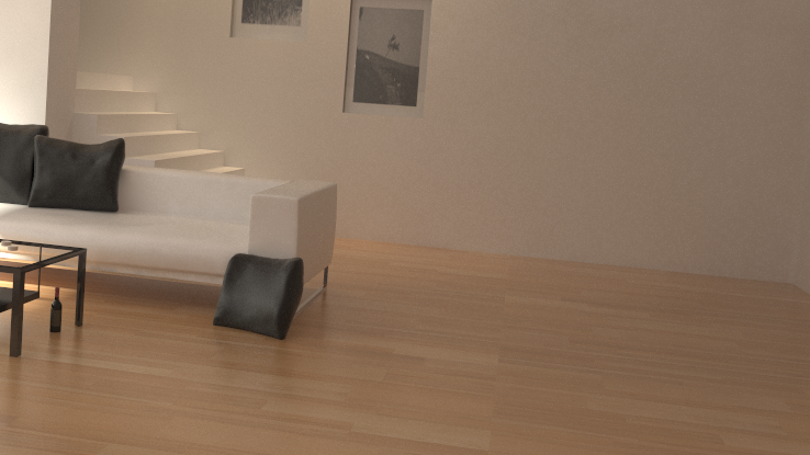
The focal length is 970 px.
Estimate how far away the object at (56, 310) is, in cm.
513.7
